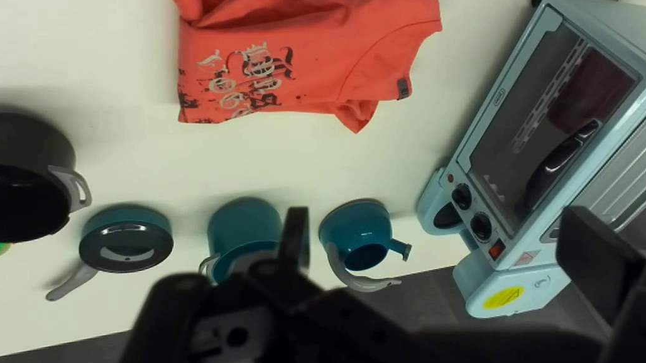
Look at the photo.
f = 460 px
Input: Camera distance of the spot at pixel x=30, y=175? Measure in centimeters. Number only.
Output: 48.3
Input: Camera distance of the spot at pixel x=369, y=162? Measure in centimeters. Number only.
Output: 68.1
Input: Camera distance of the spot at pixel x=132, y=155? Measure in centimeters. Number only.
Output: 54.2
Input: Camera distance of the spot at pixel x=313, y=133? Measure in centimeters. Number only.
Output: 60.3
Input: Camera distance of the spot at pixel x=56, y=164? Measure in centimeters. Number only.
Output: 45.1
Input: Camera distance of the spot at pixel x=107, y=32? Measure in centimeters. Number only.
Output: 43.0
